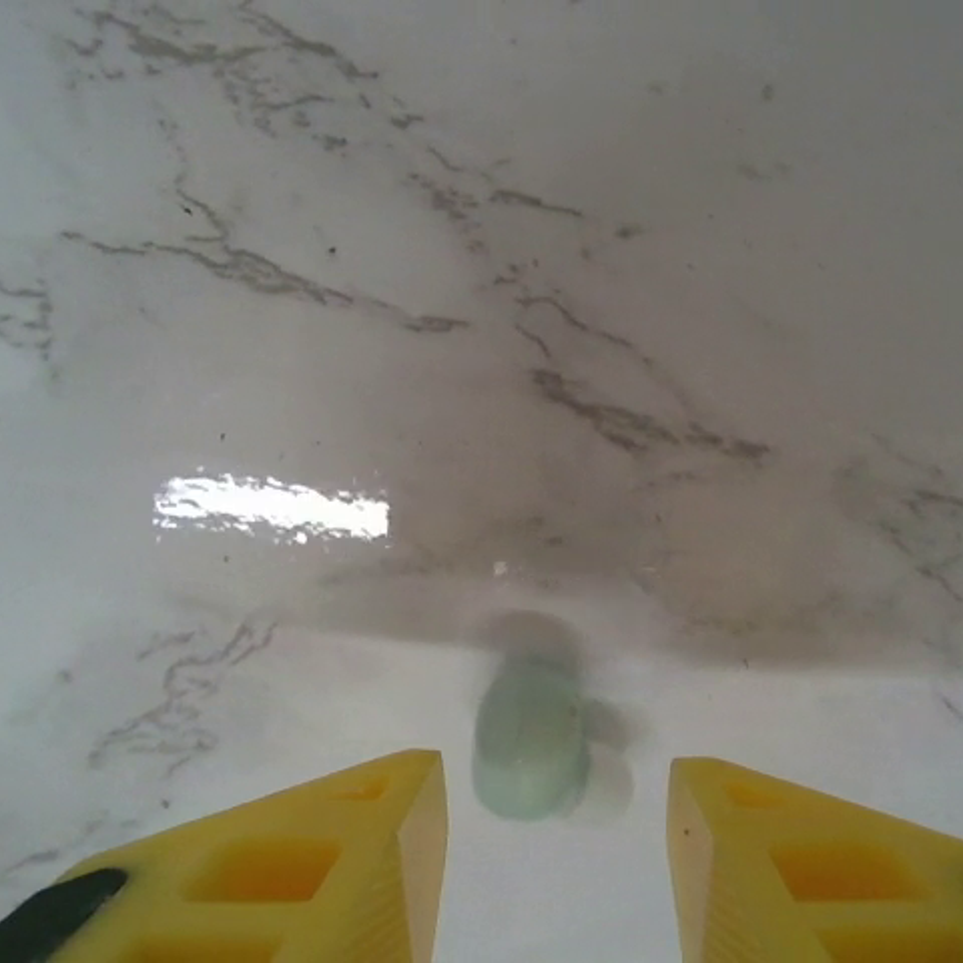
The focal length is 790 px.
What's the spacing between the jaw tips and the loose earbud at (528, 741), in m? 0.012 m
